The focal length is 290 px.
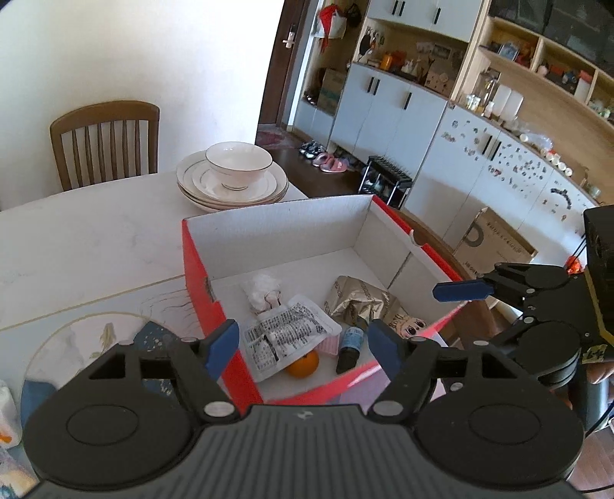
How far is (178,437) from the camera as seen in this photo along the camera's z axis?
1.75 inches

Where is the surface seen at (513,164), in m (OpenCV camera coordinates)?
(1.249, -0.521, 1.298)

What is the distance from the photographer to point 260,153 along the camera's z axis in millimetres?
474

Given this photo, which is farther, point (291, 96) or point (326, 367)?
point (291, 96)

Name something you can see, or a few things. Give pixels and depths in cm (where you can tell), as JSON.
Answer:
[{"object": "white fluffy keyring", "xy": [263, 288]}, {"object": "round patterned mat", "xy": [77, 342], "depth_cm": 23.3}, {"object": "crumpled silver bag", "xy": [361, 299], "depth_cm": 34.1}, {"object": "bowl", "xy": [234, 173], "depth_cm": 41.2}, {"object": "small blue-labelled bottle", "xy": [347, 346], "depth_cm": 29.2}, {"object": "orange", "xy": [305, 365], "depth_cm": 26.9}]

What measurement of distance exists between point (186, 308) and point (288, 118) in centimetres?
308.0

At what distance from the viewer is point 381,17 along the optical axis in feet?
5.42

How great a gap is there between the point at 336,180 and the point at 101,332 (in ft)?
7.33

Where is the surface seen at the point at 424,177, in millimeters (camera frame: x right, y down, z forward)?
(856, -537, 1876)

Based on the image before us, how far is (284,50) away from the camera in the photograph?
246.3 centimetres

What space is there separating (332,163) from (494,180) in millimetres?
1423

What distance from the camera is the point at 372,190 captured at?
2.21m

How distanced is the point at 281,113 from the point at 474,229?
249.1 centimetres

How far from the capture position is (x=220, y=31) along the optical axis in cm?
81.3

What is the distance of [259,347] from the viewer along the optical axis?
27.5 centimetres

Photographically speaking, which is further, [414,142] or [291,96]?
[291,96]

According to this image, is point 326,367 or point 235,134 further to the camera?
point 235,134

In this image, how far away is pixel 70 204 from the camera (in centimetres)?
38.0
